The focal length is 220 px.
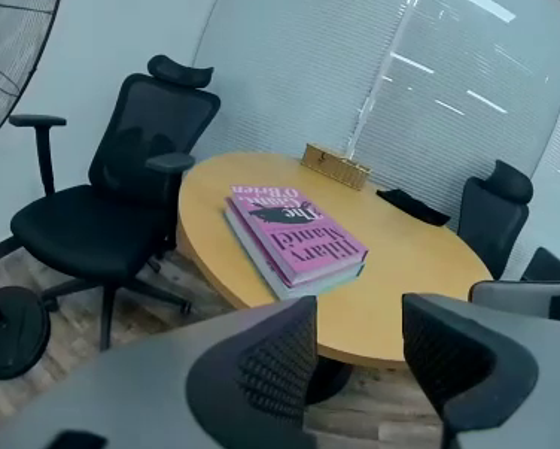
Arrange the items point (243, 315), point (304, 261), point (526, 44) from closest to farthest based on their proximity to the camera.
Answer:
point (243, 315), point (304, 261), point (526, 44)

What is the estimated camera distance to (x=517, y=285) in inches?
3.52

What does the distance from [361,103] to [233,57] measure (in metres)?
0.751

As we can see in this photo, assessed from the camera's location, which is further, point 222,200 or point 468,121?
point 468,121

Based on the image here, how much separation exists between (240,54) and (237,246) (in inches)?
45.42

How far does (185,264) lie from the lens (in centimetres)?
130.4

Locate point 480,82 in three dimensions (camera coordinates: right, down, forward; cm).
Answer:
(94.9, -69.7, 67.2)

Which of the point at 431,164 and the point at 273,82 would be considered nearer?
the point at 431,164

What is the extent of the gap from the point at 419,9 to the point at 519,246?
155.0 cm

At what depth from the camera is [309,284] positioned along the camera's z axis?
1.014 ft

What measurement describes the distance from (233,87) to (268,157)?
57.5 cm

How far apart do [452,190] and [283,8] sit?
134.2cm

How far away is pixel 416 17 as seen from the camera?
0.665 m

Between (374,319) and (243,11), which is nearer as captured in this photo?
(374,319)

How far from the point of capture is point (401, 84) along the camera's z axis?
837mm

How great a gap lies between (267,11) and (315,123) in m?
0.671

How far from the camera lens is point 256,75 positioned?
1.068m

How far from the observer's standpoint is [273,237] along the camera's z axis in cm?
32.6

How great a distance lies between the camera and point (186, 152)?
0.979 metres

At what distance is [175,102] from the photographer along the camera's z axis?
97.4 cm

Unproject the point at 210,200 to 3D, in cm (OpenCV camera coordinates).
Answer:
(-14.7, -4.8, 49.4)

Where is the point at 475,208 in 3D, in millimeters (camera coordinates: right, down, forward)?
(931, -50, 816)

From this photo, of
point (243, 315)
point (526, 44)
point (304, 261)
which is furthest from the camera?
point (526, 44)
